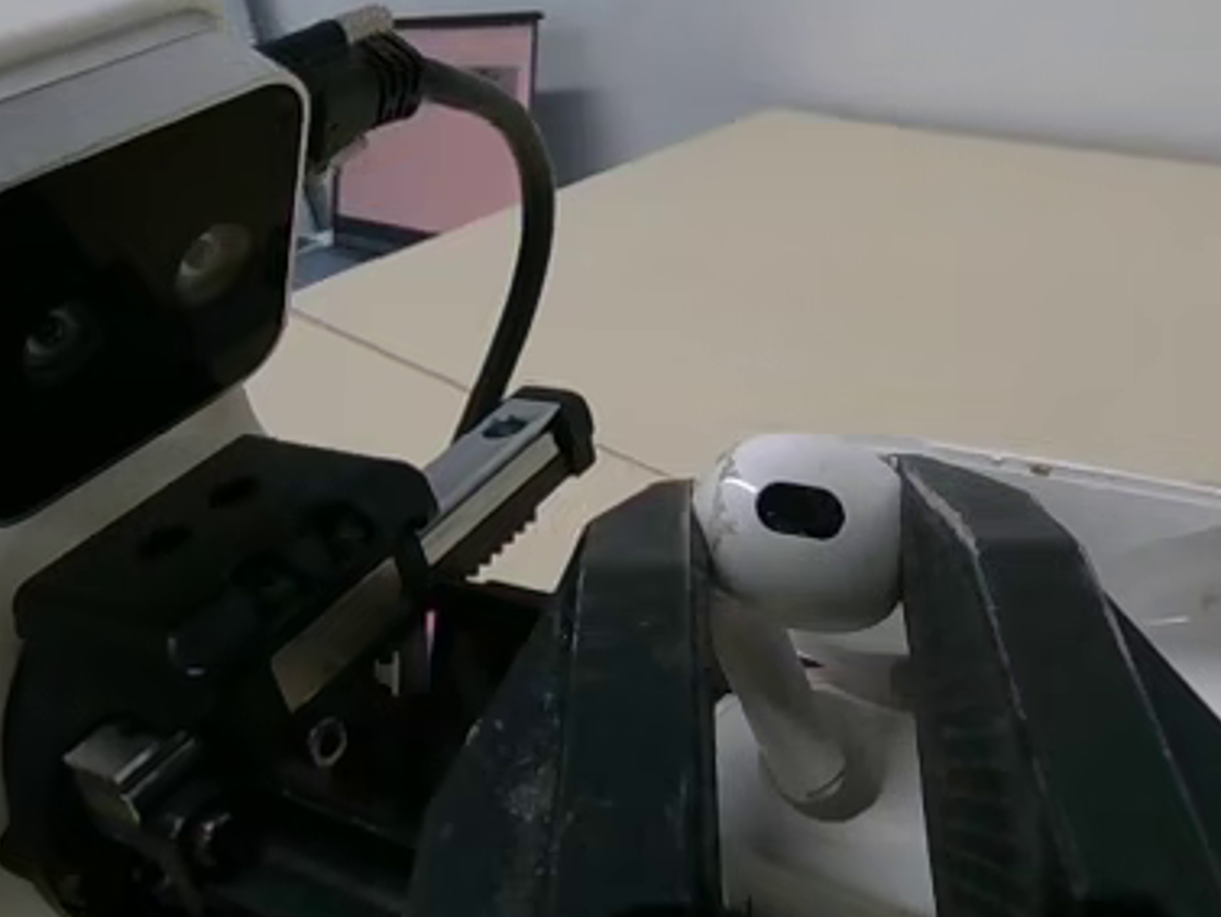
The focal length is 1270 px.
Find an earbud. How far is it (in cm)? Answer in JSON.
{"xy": [795, 510], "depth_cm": 9.8}
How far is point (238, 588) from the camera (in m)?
0.127
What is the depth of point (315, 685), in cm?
13.0
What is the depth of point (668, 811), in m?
0.062
